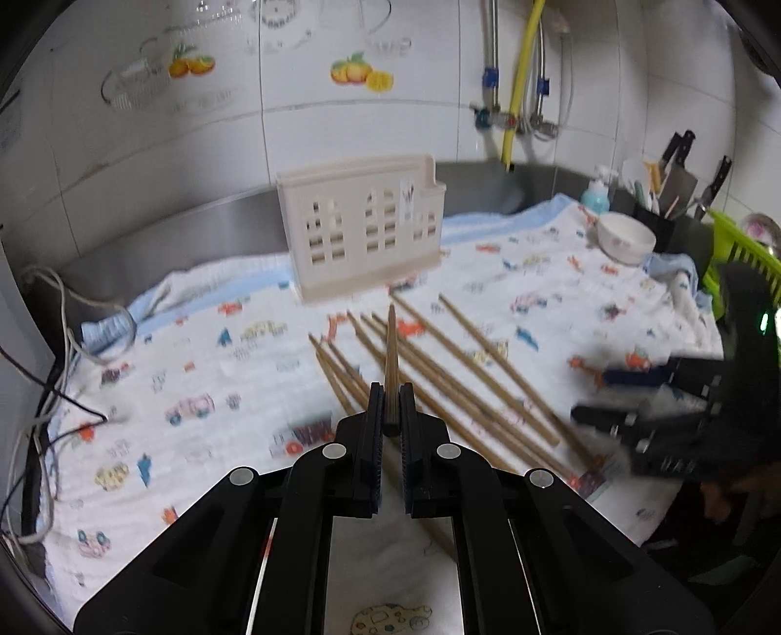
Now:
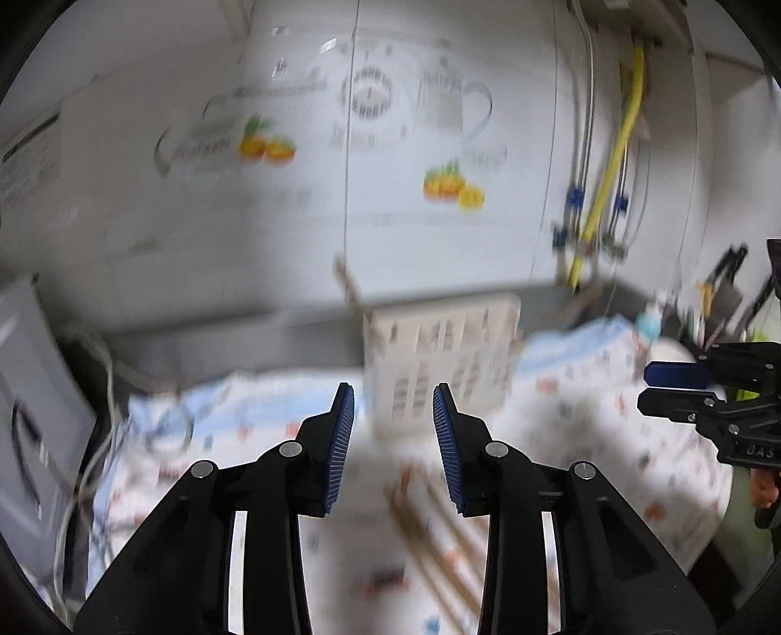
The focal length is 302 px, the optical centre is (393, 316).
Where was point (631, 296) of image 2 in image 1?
[574, 177]
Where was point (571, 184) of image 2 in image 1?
[486, 68]
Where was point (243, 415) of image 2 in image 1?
[182, 308]
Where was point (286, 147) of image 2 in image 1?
[207, 62]
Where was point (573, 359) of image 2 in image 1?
[517, 230]
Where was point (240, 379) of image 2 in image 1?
[178, 274]
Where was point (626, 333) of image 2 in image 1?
[571, 205]
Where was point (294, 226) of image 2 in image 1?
[217, 123]
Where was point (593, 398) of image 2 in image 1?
[541, 257]
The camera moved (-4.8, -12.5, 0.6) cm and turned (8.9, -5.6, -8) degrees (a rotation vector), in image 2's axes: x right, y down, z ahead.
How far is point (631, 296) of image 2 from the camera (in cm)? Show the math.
In image 1: (574, 177)
Lens distortion: too large to triangulate
Depth by eye ≈ 54.3 cm
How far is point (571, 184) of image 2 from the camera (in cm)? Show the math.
In image 1: (486, 68)
Lens distortion: too large to triangulate
Depth by eye ≈ 43.2 cm
